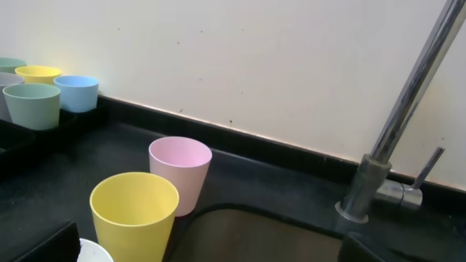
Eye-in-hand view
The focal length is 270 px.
- the yellow cup at (x=134, y=198) forward distance from tips along the gripper's axis: 5.9 inches
- TCP lateral offset to the yellow cup at (x=134, y=198): Left 3.2 inches
- sideways move to the pink cup at (x=180, y=153): Left 1.7 inches
- jaw tips to the pink cup at (x=180, y=153) forward along the tool axis: 9.4 inches
